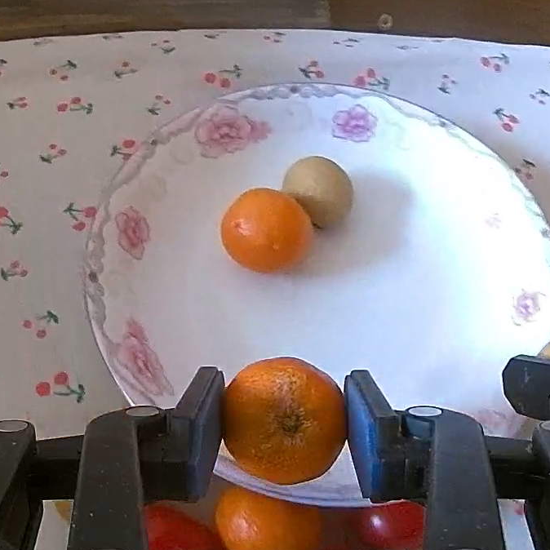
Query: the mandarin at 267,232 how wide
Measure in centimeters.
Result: 3.5 cm
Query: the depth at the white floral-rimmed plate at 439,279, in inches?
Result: Its depth is about 9.9 in.
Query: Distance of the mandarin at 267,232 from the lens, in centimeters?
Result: It's about 23.0 cm away.
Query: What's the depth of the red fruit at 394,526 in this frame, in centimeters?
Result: Somewhere near 18.2 cm.
